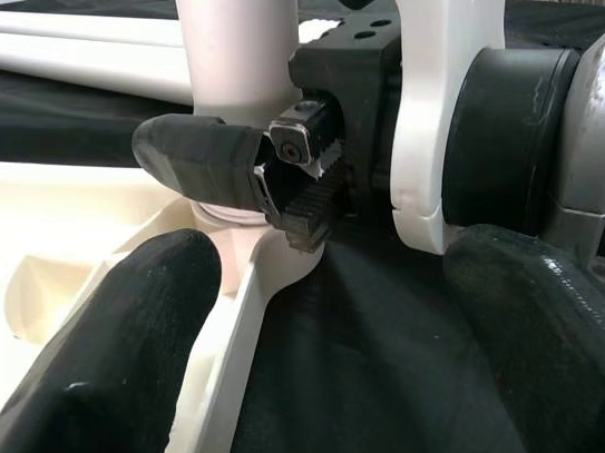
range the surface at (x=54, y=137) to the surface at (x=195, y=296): 248 mm
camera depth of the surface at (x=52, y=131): 279 mm
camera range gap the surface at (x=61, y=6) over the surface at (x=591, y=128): 409 mm
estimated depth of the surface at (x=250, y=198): 129 mm
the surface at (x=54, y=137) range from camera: 279 mm
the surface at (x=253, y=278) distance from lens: 157 mm
